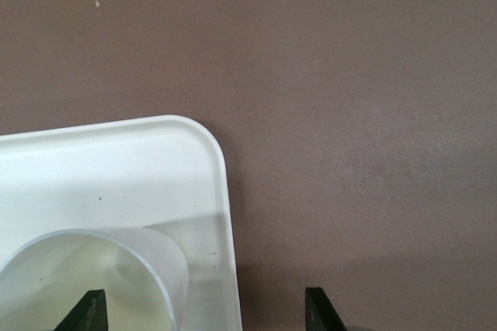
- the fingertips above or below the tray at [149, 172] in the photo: Below
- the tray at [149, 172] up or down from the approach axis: Up
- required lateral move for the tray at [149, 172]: Left
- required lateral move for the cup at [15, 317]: Left
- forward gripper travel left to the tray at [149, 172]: 0.05 m
